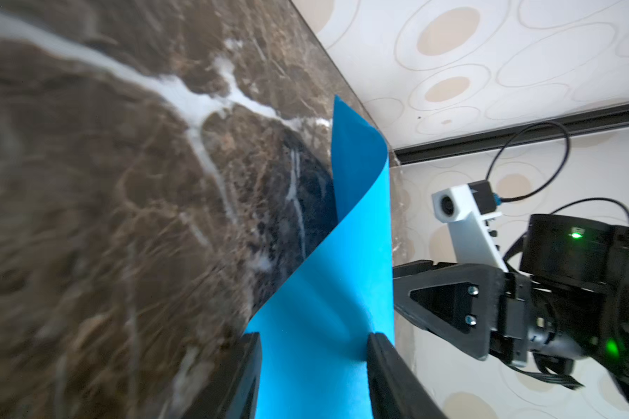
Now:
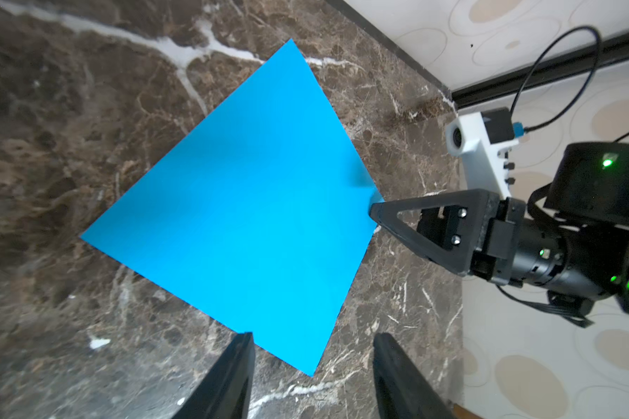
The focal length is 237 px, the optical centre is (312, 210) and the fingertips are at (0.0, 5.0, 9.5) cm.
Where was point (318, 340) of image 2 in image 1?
out of view
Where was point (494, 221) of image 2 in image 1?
[505, 299]
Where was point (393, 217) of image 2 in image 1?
[405, 298]
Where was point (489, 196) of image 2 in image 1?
[496, 273]
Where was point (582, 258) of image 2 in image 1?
[569, 323]
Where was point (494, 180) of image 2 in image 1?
[489, 252]
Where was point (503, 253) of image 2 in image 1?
[519, 332]
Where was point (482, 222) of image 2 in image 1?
[494, 301]
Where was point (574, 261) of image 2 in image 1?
[563, 327]
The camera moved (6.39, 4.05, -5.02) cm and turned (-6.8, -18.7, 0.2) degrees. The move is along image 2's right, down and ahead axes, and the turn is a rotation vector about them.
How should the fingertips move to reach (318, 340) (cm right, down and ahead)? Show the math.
In image 1: out of view, so can't triangulate
Depth ≈ 21.1 cm
Right of the camera ≈ 0.6 cm
Down from the camera ≈ 10.9 cm
Offset = (right, down, depth) - fingertips = (0.6, 10.9, 21.1) - (0.0, 5.0, 9.5) = (0.6, 5.9, 11.6) cm
Between the fingers? no
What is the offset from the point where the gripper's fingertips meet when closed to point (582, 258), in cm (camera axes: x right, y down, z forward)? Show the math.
In image 1: (569, 323)
Lens distortion: small
Without the rotation = (569, 323) rotated by (6.8, 18.7, -0.2) degrees = (808, 347)
Parallax in x = 808 - 582 = 226 px
Pixels from centre = 808 - 312 = 496 px
Depth = (focal length * move right - pixels from centre * move ahead) / parallax = (237 * 6.39 - 496 * (-5.02)) / 226 = (1514.43 - (-2489.92)) / 226 = 4004.35 / 226 = 17.7 cm
Right of the camera ≈ 20.3 cm
Down from the camera ≈ 3.4 cm
Offset = (right, down, depth) - fingertips = (20.3, 3.4, 17.7) - (0.0, 5.0, 9.5) = (20.3, -1.6, 8.2) cm
Between the fingers? no
